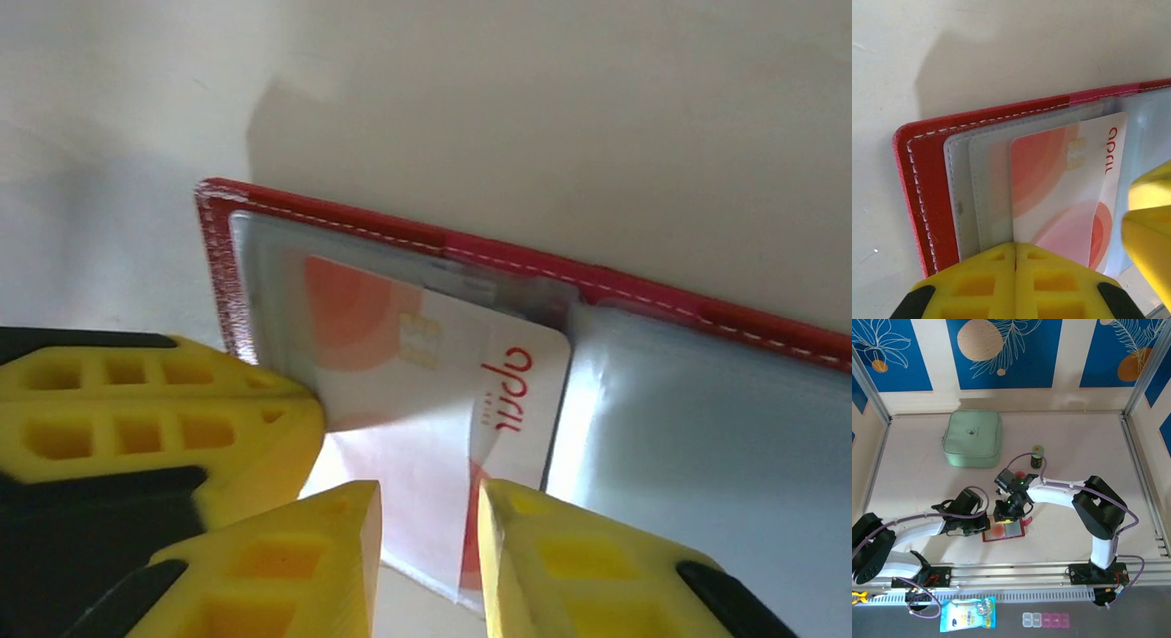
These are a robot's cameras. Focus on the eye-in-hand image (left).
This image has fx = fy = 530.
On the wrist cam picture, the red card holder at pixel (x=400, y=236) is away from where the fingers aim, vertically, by 4 centimetres up.
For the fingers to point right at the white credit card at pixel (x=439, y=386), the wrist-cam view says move up.
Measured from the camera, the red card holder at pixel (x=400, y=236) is 10 centimetres away.
